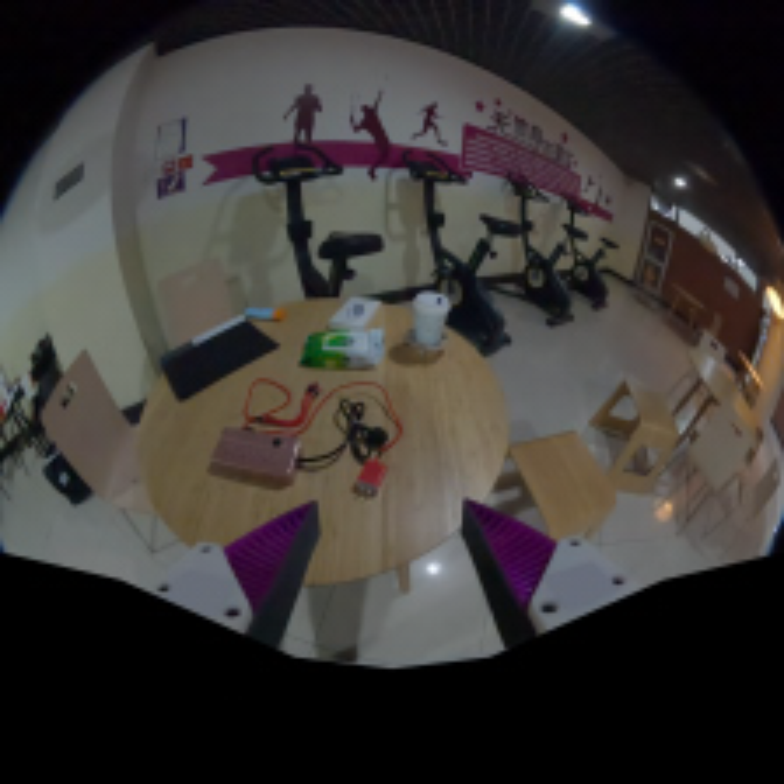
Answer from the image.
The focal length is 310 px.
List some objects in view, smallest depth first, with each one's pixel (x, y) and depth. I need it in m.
- pink power bank: [267, 460], 0.482 m
- black cable: [365, 442], 0.562 m
- black folder: [190, 369], 0.684 m
- white cup: [428, 309], 0.700 m
- green wipes package: [358, 348], 0.739 m
- white box: [355, 313], 0.909 m
- wooden chair: [194, 302], 1.303 m
- black exercise bike: [309, 162], 1.388 m
- black exercise bike: [474, 313], 2.360 m
- black exercise bike: [540, 281], 2.961 m
- black exercise bike: [586, 278], 3.481 m

